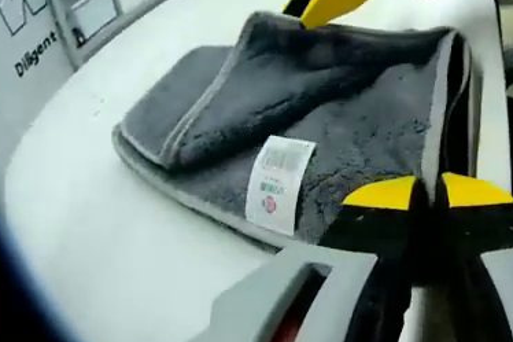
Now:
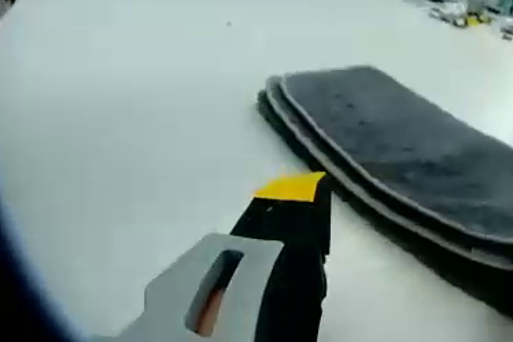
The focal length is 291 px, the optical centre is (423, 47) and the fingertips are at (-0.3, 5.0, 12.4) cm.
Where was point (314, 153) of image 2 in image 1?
[154, 181]
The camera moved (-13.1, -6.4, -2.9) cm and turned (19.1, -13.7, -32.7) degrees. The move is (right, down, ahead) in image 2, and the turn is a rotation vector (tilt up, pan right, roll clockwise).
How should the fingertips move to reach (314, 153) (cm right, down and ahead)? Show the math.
Same point in image 1: (154, 181)
Lens distortion: too large to triangulate
Depth ≈ 20.6 cm
Right of the camera ≈ -8.6 cm
Down from the camera ≈ 8.3 cm
Offset = (right, down, depth) − fingertips = (-8.6, 8.3, 20.6) − (-0.3, 5.0, 12.4) = (-8.3, 3.3, 8.2) cm
If I closed now, would that point be between the fingertips? no
